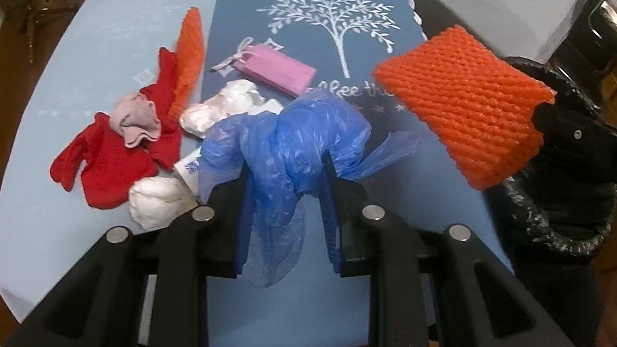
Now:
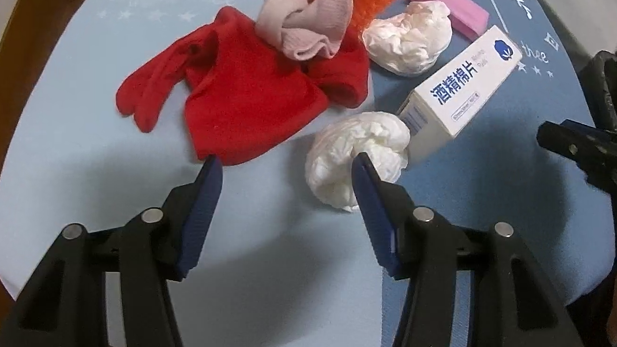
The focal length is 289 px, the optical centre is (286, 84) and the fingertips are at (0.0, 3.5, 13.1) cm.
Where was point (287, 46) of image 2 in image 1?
[124, 139]
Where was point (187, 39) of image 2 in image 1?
[81, 135]
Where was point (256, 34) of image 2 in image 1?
[113, 130]
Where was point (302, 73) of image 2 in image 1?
[143, 149]
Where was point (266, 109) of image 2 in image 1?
[122, 175]
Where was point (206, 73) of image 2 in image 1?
[91, 157]
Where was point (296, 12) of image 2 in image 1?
[127, 117]
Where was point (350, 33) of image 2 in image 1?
[164, 123]
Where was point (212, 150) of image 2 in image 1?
[94, 201]
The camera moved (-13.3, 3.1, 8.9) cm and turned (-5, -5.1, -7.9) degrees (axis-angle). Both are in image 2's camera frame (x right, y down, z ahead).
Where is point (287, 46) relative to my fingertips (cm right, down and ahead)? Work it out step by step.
In image 1: (124, 139)
Lens distortion: too large to triangulate
Estimated depth ≈ 16.1 cm
Right of the camera = (x - centre x) * depth / focal length = (287 - 286) * 16.1 / 289 = 0.1 cm
Down from the camera = (y - centre y) * depth / focal length = (46 - 84) * 16.1 / 289 = -2.1 cm
From the fingertips = (right, down, depth) - fingertips = (0.1, -2.1, 16.1) - (0.0, 3.5, 13.1) = (0.1, -5.6, 3.0) cm
Would the fingertips close on that exact spot? no
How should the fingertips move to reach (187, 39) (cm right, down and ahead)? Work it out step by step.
In image 1: (81, 135)
Lens distortion: too large to triangulate
Estimated depth ≈ 16.6 cm
Right of the camera ≈ -6.0 cm
Down from the camera ≈ -2.7 cm
From the fingertips = (right, down, depth) - fingertips = (-6.0, -2.7, 16.6) - (0.0, 3.5, 13.1) = (-6.0, -6.2, 3.5) cm
Would the fingertips close on that exact spot? no
